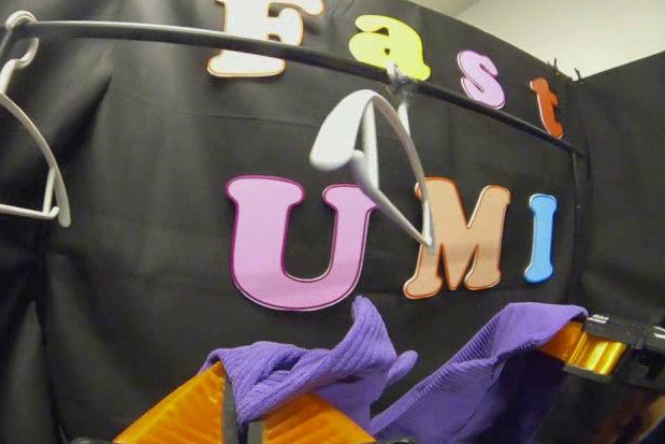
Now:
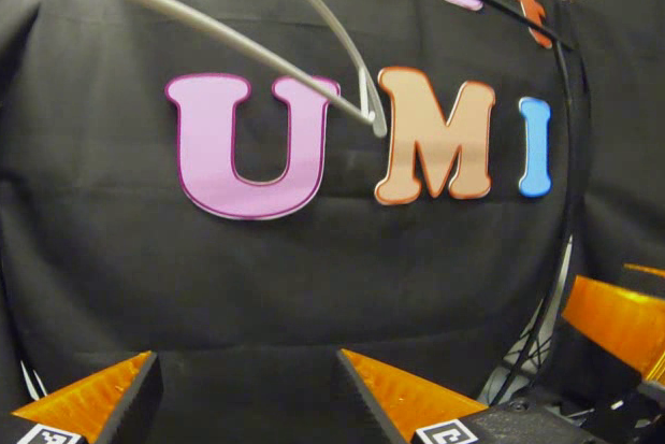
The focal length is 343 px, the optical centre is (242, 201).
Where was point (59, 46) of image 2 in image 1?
[126, 128]
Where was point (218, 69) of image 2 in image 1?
[276, 172]
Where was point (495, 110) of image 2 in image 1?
[509, 209]
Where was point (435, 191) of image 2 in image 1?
[453, 285]
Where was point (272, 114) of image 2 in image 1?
[320, 218]
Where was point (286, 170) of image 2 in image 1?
[328, 269]
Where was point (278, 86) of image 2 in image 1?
[329, 193]
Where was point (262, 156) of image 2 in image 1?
[308, 255]
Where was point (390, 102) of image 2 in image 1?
[422, 208]
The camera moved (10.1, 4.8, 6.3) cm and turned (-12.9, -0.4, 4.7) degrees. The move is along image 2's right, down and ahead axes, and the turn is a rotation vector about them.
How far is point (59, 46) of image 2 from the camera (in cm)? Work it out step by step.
Match in image 1: (126, 128)
Lens distortion: too large to triangulate
Depth ≈ 50.6 cm
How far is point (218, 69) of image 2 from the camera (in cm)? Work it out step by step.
Match in image 1: (276, 172)
Lens distortion: too large to triangulate
Depth ≈ 55.3 cm
